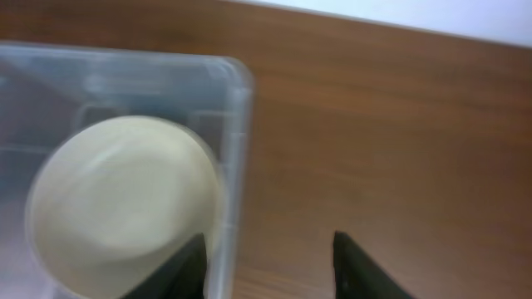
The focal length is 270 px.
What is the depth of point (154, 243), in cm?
35.6
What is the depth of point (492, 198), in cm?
35.8
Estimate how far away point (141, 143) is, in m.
0.33
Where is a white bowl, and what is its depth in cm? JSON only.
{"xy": [126, 192], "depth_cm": 35.6}
